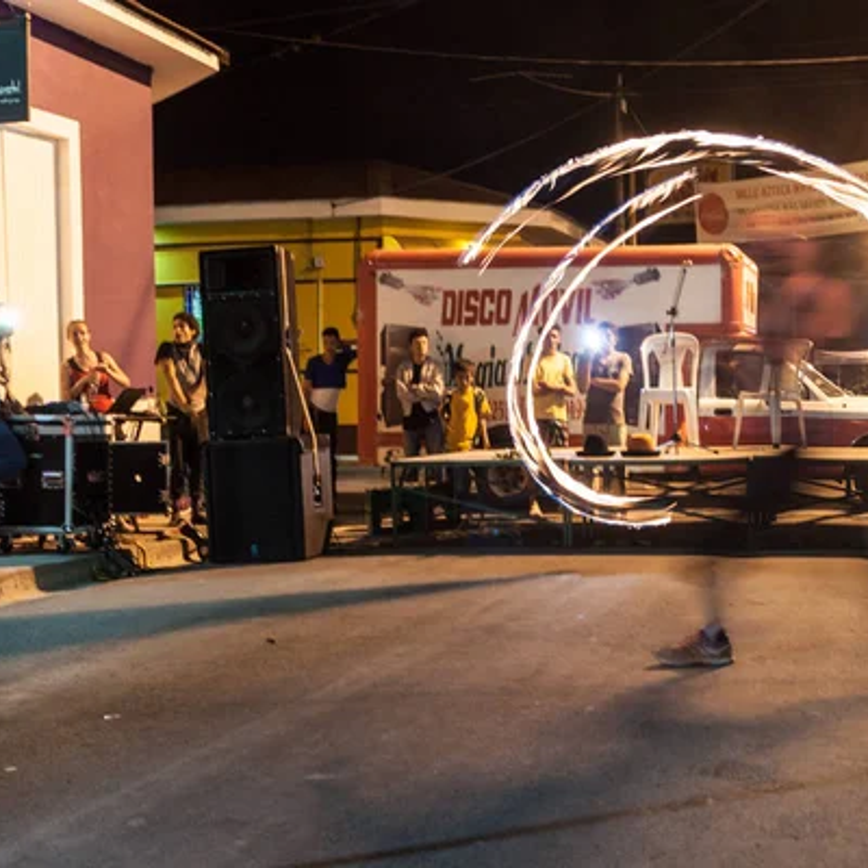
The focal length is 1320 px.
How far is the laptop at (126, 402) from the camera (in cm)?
1149.2
